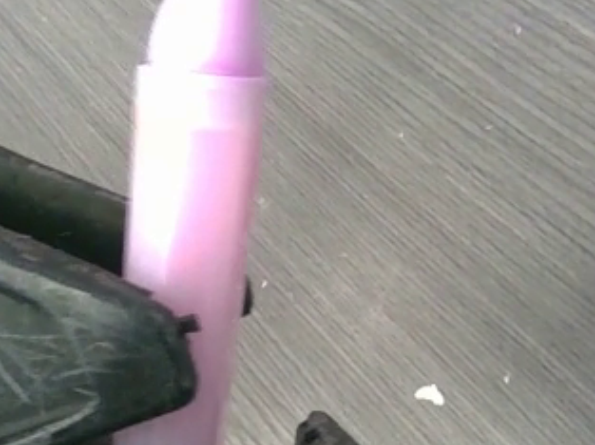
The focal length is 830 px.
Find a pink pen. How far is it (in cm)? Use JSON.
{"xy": [200, 77], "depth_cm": 9.3}
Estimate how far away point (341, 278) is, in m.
0.314
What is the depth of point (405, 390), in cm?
29.4
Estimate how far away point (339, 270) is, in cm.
31.5
